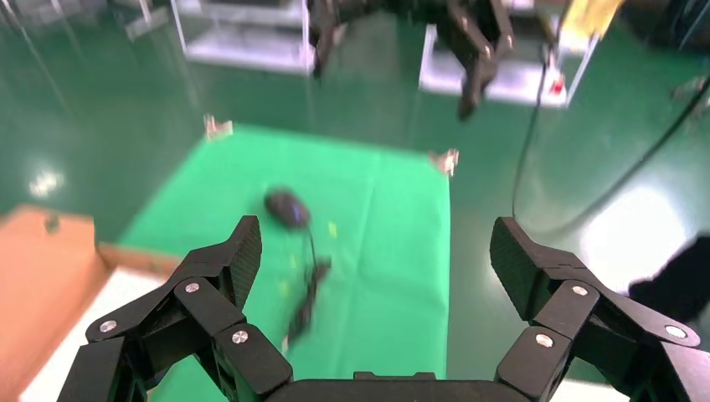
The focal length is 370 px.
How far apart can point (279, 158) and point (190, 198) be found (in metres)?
0.194

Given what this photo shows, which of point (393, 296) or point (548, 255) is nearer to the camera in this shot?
point (548, 255)

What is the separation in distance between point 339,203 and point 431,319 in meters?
0.272

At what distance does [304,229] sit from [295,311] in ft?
0.520

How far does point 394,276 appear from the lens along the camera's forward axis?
0.593 metres

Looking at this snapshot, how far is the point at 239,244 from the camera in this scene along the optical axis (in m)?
0.132

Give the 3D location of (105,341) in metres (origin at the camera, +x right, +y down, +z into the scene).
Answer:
(-0.060, 0.032, 0.086)

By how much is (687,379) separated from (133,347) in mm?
126

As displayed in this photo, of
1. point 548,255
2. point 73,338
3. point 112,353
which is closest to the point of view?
point 112,353

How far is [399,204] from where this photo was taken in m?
0.700

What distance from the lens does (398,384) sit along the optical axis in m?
0.071

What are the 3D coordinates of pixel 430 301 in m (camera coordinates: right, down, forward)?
(0.116, 0.150, 0.565)

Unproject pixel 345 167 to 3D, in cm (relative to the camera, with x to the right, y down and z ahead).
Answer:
(-2.2, -8.0, 76.5)

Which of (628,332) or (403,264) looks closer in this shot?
(628,332)

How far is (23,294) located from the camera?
1.646ft

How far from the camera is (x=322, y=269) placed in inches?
23.40

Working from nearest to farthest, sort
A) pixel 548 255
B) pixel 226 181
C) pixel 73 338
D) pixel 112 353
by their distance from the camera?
1. pixel 112 353
2. pixel 548 255
3. pixel 73 338
4. pixel 226 181

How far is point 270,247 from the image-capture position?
0.623m

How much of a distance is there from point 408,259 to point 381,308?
103 millimetres

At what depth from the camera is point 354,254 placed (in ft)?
2.029

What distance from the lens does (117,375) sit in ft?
0.257

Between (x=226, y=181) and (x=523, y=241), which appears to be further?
(x=226, y=181)
